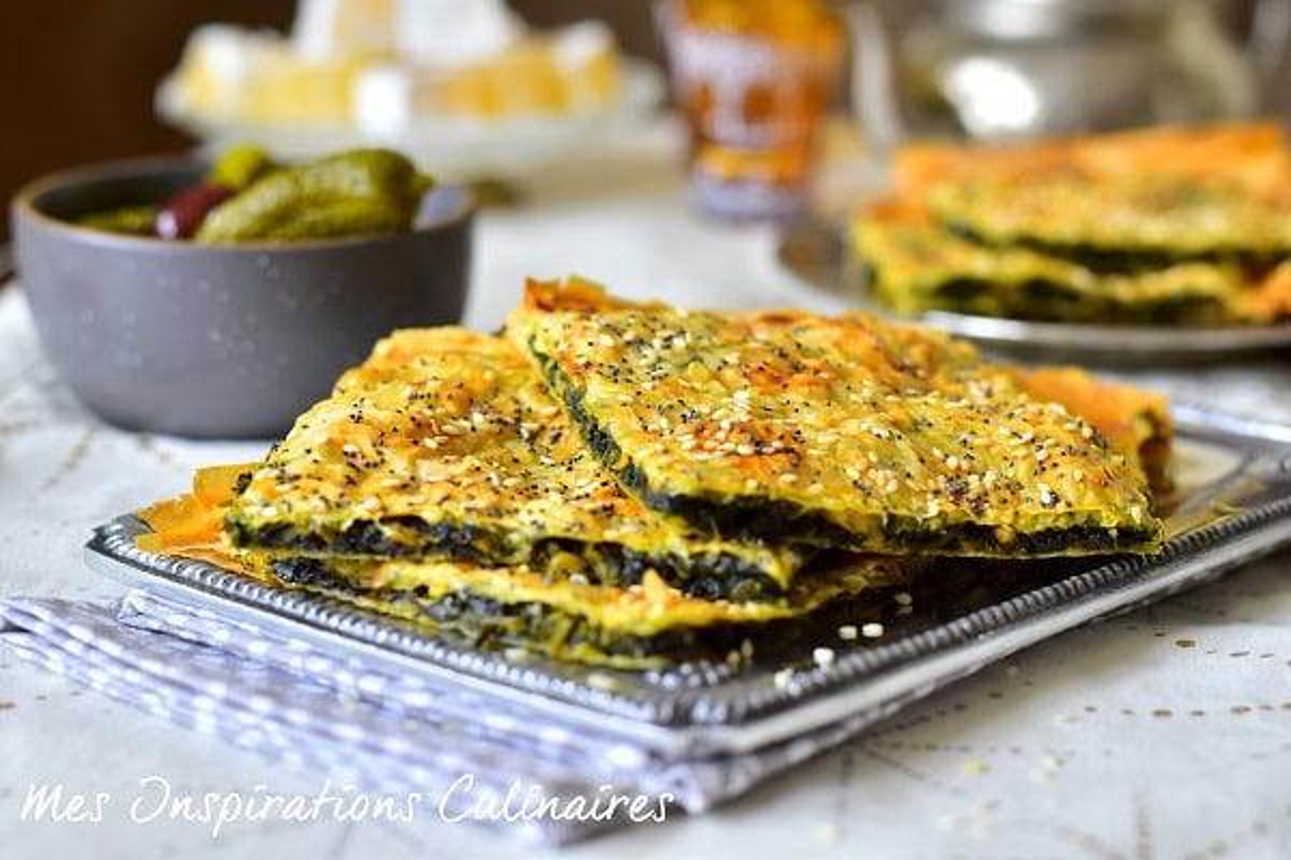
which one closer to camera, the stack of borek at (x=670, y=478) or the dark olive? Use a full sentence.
Of the stack of borek at (x=670, y=478) and the dark olive, the camera is closer to the stack of borek.
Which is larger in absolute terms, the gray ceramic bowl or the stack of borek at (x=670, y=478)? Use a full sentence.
Out of the gray ceramic bowl and the stack of borek at (x=670, y=478), the one that is bigger in person is the stack of borek.
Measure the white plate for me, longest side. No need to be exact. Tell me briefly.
The longest visible dimension of the white plate is 0.18m.
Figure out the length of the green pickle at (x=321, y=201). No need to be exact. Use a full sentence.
Based on the photo, the length of the green pickle at (x=321, y=201) is estimated at 0.06m.
